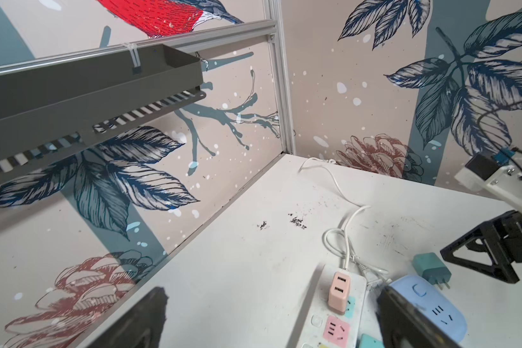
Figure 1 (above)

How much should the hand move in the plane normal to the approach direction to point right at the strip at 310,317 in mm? Right 68 mm, down 267 mm.
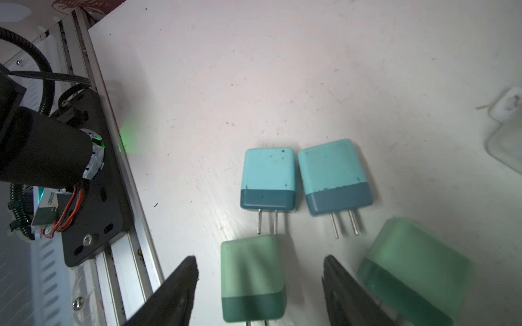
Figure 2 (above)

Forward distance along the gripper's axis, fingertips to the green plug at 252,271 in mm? 15 mm.
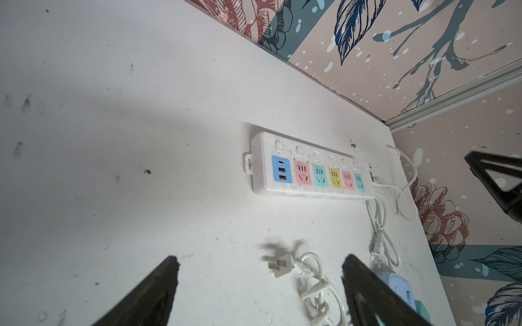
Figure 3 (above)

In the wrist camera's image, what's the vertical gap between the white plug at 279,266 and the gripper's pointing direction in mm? Down 116 mm.
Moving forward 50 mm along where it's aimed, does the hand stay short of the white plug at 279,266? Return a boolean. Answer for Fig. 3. True
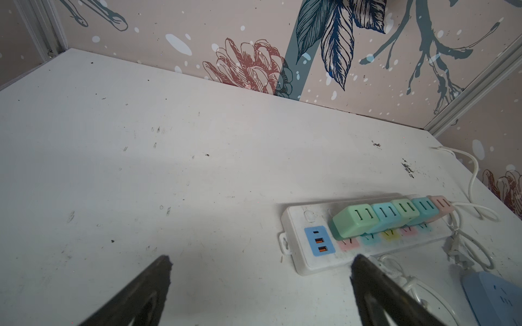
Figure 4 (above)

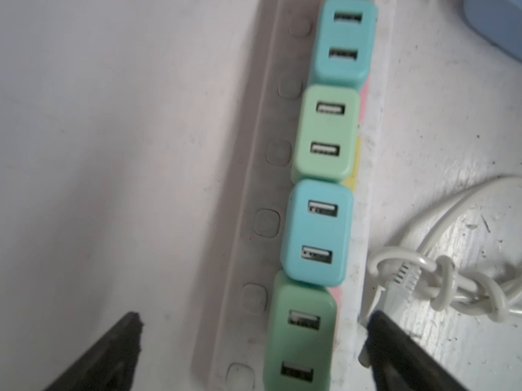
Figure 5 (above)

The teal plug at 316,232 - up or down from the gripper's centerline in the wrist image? Up.
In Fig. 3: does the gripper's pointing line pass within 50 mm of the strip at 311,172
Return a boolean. False
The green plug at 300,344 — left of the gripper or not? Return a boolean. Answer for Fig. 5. False
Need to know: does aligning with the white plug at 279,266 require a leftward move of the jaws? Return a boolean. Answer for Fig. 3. False
